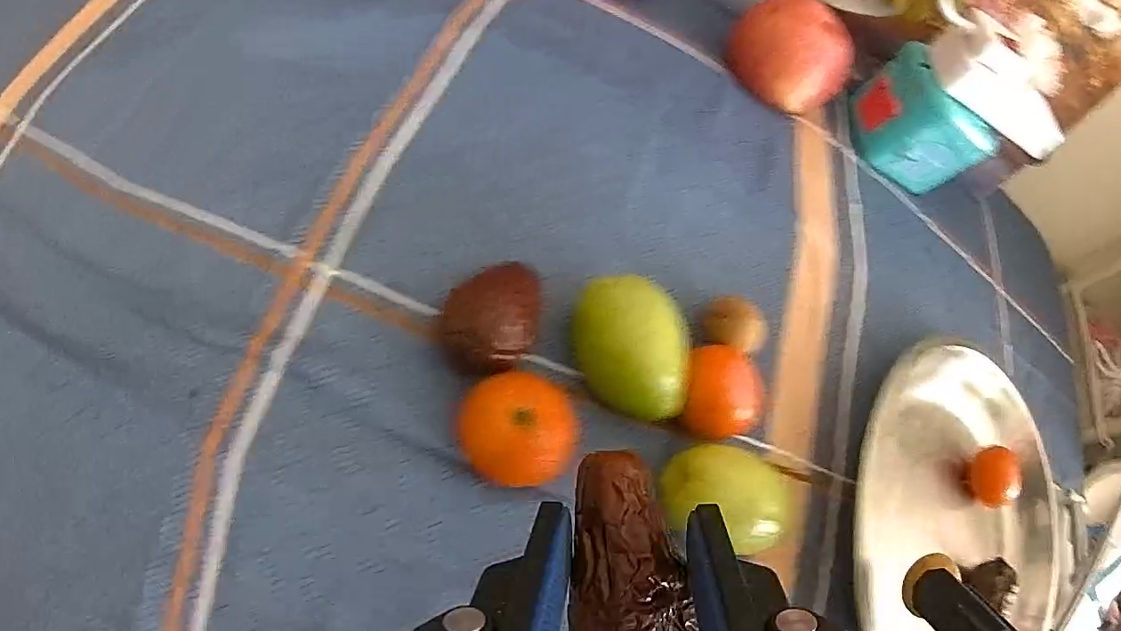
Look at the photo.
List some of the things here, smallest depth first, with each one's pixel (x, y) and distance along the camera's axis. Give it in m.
1. green fruit: [631, 339], 0.182 m
2. green fruit: [753, 498], 0.183 m
3. teal pump bottle: [905, 125], 0.304 m

